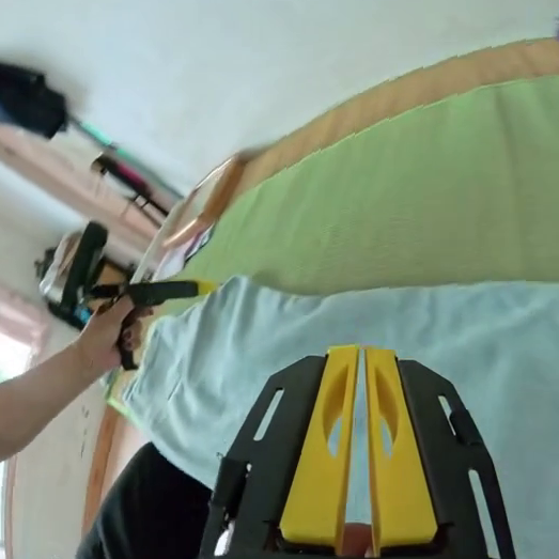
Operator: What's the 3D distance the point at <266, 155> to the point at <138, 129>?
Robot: 0.80 m
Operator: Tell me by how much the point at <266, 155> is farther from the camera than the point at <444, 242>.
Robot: 0.93 m
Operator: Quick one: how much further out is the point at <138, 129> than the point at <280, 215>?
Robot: 0.71 m
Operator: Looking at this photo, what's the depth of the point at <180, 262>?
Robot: 1.32 m
